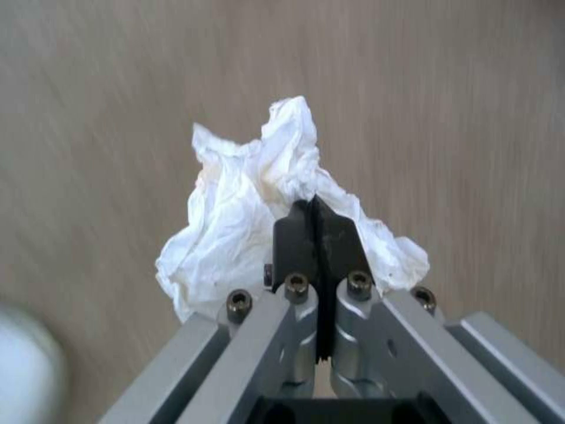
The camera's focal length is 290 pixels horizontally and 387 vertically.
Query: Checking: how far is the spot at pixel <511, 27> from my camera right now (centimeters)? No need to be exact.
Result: 50
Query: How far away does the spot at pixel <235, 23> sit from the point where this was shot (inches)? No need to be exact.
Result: 18
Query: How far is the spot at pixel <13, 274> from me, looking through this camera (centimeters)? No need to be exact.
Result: 28
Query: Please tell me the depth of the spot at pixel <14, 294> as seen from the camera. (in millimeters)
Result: 269
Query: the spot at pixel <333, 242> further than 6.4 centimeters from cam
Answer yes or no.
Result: yes
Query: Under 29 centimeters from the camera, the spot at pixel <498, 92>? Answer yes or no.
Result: no
